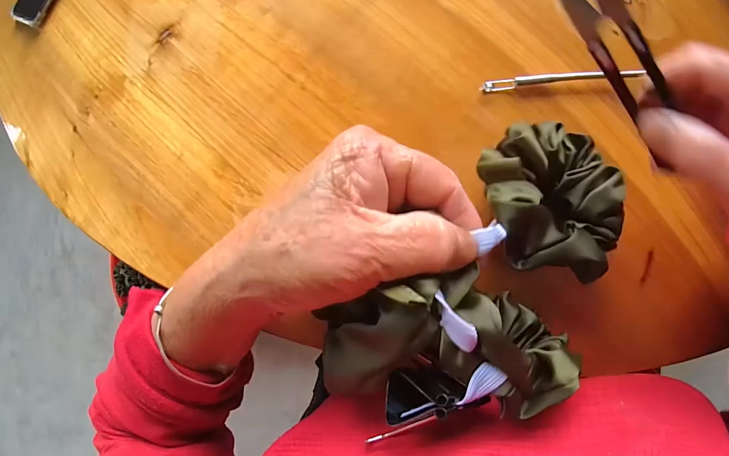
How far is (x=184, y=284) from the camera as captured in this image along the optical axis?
171 mm

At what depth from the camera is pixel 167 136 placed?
0.772 ft

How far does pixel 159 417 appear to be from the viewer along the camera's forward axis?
0.633ft

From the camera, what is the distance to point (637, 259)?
0.681 feet

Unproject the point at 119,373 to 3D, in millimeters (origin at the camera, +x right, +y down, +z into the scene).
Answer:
(-150, 78, 196)

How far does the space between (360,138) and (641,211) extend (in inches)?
7.17

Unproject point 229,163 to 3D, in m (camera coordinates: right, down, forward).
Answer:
(-0.081, -0.039, 0.231)

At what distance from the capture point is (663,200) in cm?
20.6

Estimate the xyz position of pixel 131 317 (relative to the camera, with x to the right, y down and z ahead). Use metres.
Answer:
(-0.141, 0.047, 0.206)

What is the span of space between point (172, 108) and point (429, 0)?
0.173m

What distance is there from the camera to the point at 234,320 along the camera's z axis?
0.166 metres

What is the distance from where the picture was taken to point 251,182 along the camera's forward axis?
23.0 cm

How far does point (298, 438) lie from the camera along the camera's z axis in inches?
7.85

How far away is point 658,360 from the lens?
20.3cm
